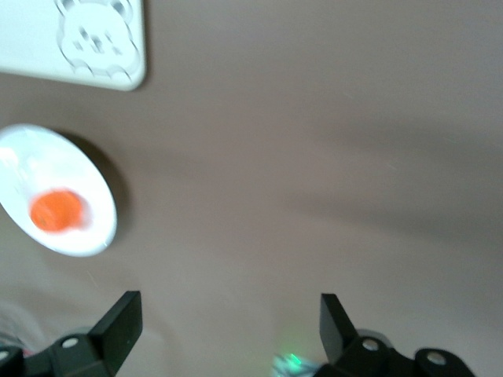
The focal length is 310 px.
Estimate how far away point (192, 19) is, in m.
0.360
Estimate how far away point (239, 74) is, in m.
0.376
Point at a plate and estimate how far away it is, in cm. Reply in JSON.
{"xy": [31, 157], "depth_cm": 48.6}
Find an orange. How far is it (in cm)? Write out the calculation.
Position in the image: (56, 211)
Edge pixels: (53, 190), (62, 231)
Apparent span = √((62 − 53)² + (231 − 190)²) = 42 px
Actual span ≈ 6.9 cm
Distance from the camera = focal length × actual span ÷ apparent span = 310 × 6.9 ÷ 42 = 50.9 cm
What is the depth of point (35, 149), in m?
0.474
